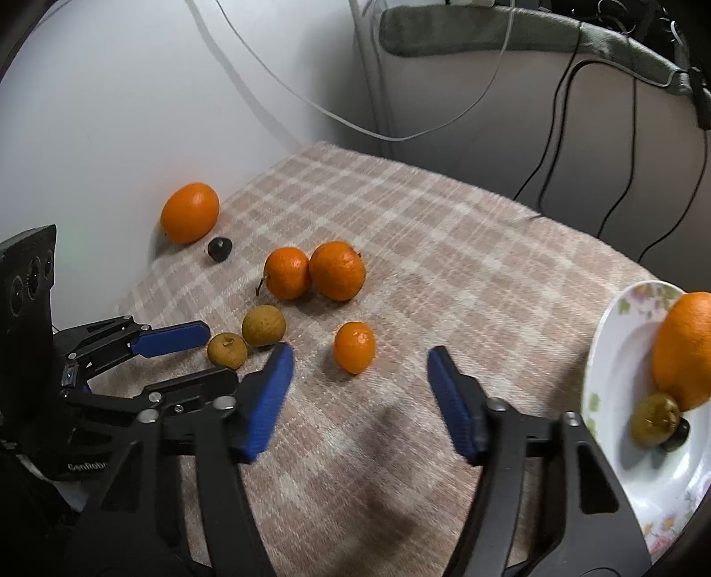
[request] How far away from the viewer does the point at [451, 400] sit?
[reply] 3.3 in
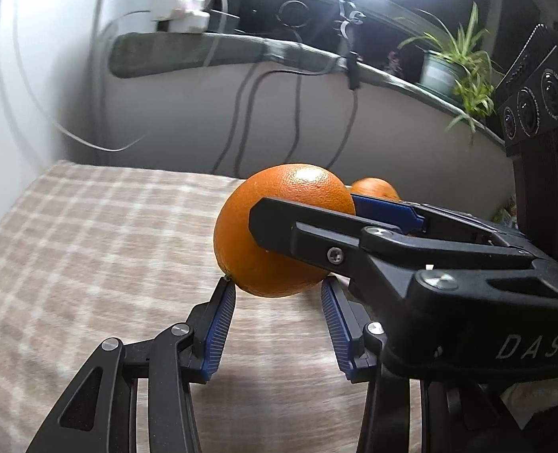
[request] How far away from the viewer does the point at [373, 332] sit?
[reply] 2.8 in
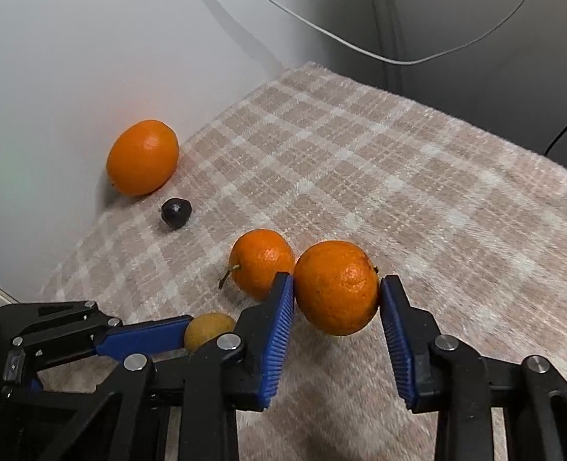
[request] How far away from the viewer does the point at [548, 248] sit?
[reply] 4.9 in
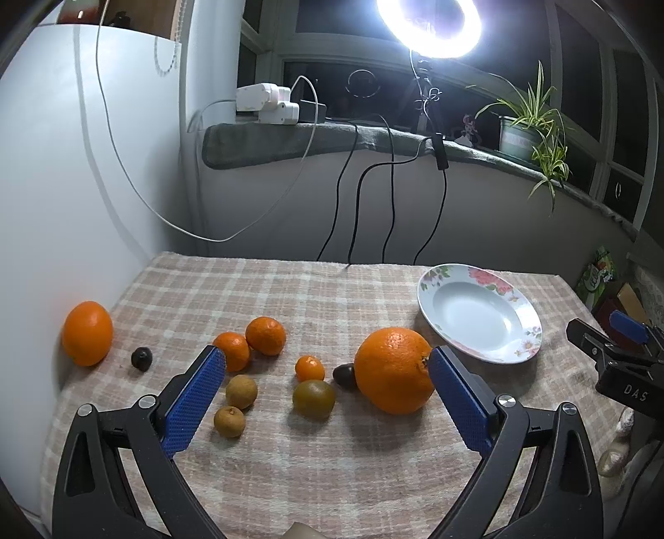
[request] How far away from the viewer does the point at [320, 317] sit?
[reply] 11.2 in
